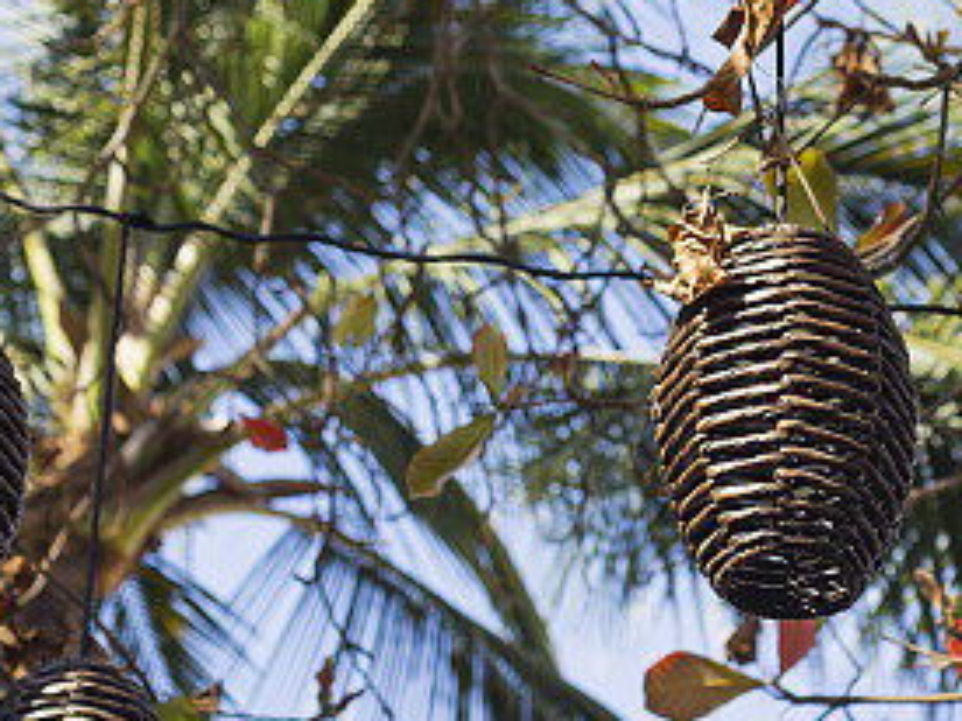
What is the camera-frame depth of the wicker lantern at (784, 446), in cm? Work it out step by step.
Edge pixels: (760, 227), (809, 620)
True size across the line of sight ≈ 27.8 cm
Apparent size = √((809 − 760)² + (620 − 227)²) = 396 px
Focal length ≈ 2620 px
Distance = focal length × true size ÷ apparent size = 2620 × 27.8 ÷ 396 = 183.9 cm
